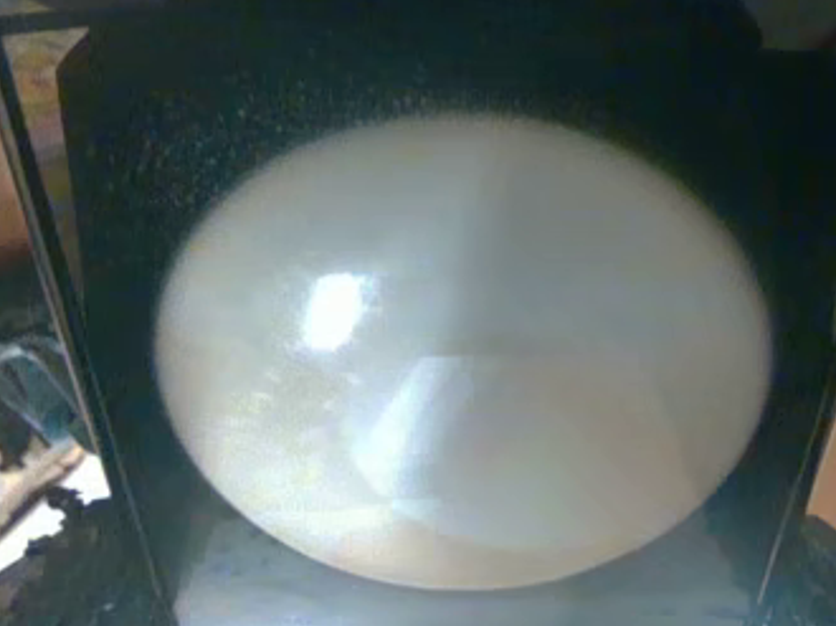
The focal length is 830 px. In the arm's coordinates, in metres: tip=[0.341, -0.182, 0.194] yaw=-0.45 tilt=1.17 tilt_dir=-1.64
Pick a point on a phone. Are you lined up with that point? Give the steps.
Phone: pixel (469, 84)
Where the gripper would land if lowered vertically: (467, 554)
Error right in the image ~ 0.029 m
Error up in the image ~ 0.036 m
Image right, in the arm's axes = (cos(yaw), sin(yaw)) = (cos(-0.45), sin(-0.45)) = (0.900, -0.435)
Image up, in the arm's axes = (-sin(yaw), cos(yaw)) = (0.435, 0.900)
Move = error right * image right + error up * image up = 0.029 * (0.900, -0.435) + 0.036 * (0.435, 0.900) = (0.042, 0.020) m
Goal = tip + move = (0.341, -0.182) + (0.042, 0.020) = (0.383, -0.162) m
Distance to move = sqrt(0.042**2 + 0.020**2) = 0.047 m
Lined up (within 0.02 m)? 0.047 >= 0.02, so no
